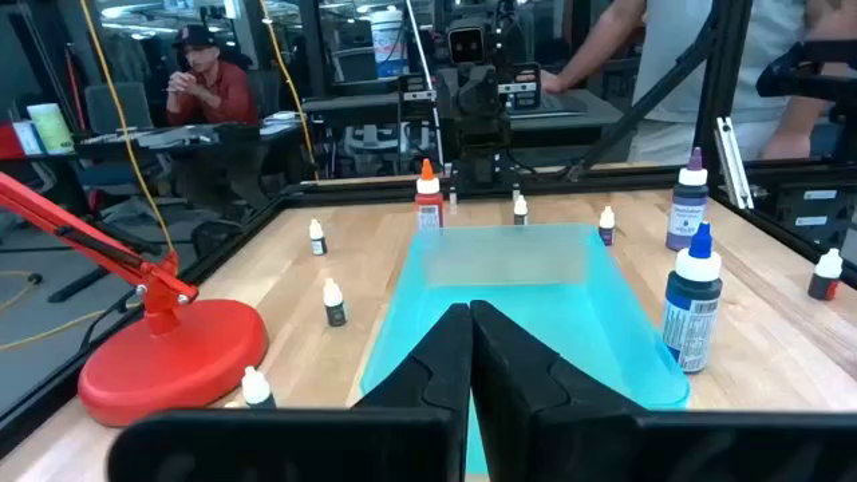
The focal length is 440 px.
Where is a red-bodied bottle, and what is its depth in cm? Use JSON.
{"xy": [430, 198], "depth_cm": 53.5}
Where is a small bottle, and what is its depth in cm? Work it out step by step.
Pixel: (828, 268)
Edges: (819, 298), (835, 249)
Span in pixels = √((835 − 819)² + (298 − 249)²) = 52 px
Real span ≈ 4.8 cm
Distance from the camera = focal length × real span / span in pixels = 440 × 4.8 / 52 = 40.6 cm
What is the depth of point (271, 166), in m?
2.319
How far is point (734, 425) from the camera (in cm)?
3.5
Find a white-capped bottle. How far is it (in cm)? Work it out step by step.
Pixel: (335, 303)
Edges: (329, 278), (339, 325)
Span in pixels = √((339 − 329)² + (325 − 278)²) = 48 px
Real span ≈ 4.8 cm
Distance from the camera = focal length × real span / span in pixels = 440 × 4.8 / 48 = 44.0 cm
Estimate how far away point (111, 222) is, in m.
3.388
